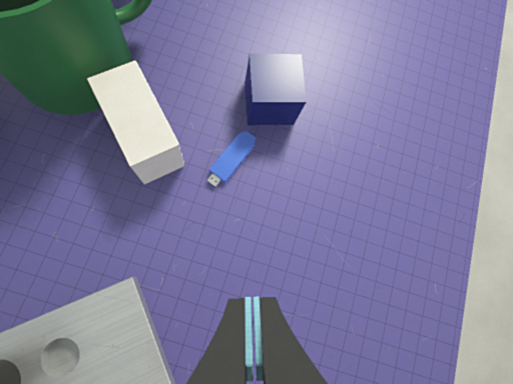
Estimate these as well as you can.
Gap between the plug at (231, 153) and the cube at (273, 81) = 0.7 cm
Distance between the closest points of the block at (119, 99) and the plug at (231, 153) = 1.8 cm
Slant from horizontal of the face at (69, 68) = 90°
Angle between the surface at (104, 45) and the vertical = 0°
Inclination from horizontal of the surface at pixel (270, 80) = 0°
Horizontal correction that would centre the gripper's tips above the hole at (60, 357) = 10.9 cm
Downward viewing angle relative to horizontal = 75°
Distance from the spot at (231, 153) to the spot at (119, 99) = 8.2 cm
